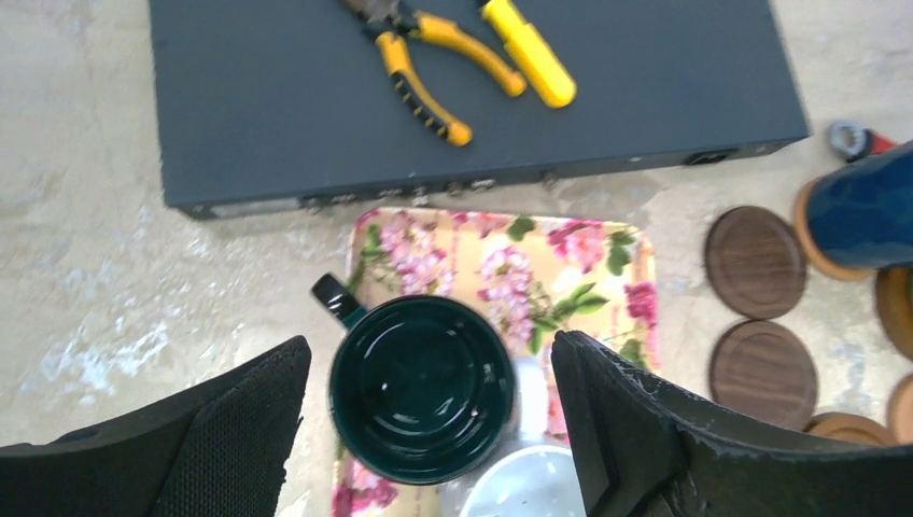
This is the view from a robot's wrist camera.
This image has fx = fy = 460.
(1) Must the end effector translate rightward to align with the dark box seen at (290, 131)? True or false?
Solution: false
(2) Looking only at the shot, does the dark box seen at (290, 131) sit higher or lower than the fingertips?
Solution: higher
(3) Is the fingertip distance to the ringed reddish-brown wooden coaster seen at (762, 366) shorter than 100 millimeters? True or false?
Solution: false
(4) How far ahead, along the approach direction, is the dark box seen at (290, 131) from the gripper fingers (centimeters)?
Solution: 16.1
